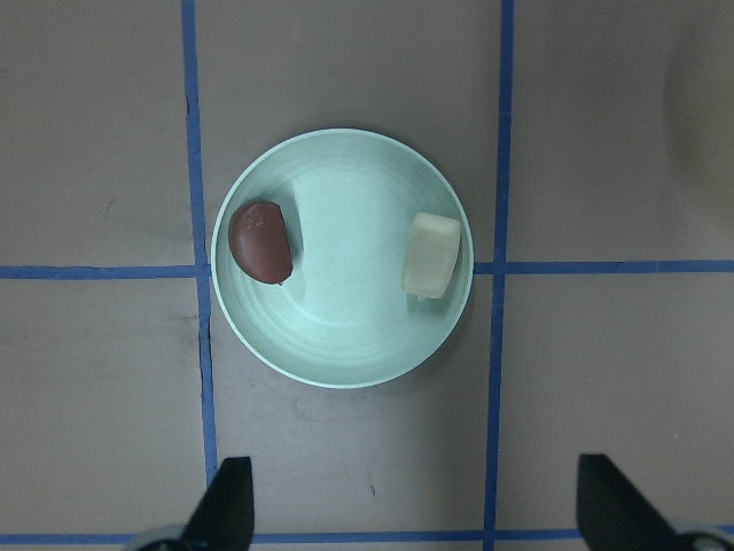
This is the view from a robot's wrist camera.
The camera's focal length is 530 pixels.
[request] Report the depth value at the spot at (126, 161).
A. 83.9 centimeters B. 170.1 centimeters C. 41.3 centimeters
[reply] C. 41.3 centimeters
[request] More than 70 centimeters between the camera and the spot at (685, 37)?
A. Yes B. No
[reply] B. No
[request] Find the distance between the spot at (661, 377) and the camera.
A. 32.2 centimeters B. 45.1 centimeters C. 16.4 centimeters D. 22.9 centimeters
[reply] B. 45.1 centimeters
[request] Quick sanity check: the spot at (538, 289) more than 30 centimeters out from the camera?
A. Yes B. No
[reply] A. Yes
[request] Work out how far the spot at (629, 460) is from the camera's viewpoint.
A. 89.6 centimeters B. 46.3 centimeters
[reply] B. 46.3 centimeters
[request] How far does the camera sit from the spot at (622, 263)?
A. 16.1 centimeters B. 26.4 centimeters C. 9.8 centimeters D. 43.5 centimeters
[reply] D. 43.5 centimeters
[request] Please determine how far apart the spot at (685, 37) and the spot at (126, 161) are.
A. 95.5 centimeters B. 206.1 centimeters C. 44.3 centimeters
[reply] C. 44.3 centimeters
